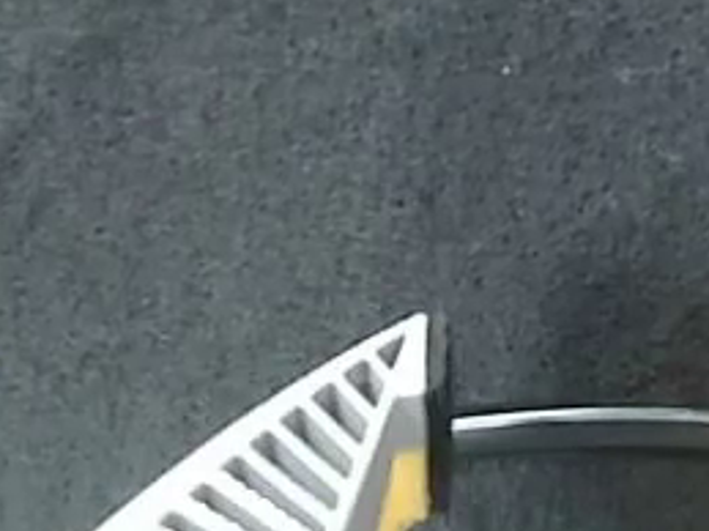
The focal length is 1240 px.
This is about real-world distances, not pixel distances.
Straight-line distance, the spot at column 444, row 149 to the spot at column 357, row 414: 4.4 cm.
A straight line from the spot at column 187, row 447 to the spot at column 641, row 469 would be 5.5 cm long.
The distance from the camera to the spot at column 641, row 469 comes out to 13.7 cm.
